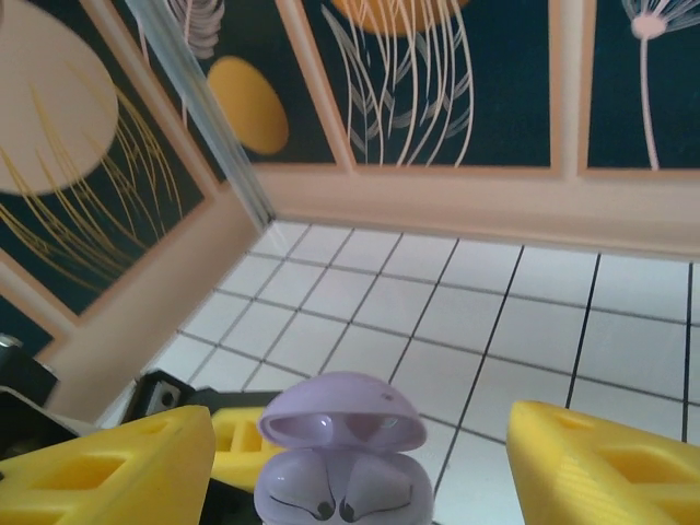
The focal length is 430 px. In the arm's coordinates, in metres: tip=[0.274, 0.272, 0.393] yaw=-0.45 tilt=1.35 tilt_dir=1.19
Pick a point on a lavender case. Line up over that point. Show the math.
Lavender case: pixel (343, 426)
Where the gripper would land: (393, 483)
Error right in the image ≈ -0.010 m
Error up in the image ≈ 0.013 m
Image right, in the arm's axes = (cos(yaw), sin(yaw)) = (cos(-0.45), sin(-0.45)) = (0.900, -0.435)
Image up, in the arm's axes = (-sin(yaw), cos(yaw)) = (0.435, 0.900)
Move = error right * image right + error up * image up = -0.010 * (0.900, -0.435) + 0.013 * (0.435, 0.900) = (-0.003, 0.016) m
Goal = tip + move = (0.274, 0.272) + (-0.003, 0.016) = (0.271, 0.288) m
Distance to move = sqrt((-0.003)^2 + 0.016^2) = 0.016 m
Lined up to begin with (within 0.02 m)? 0.016 < 0.02, so yes
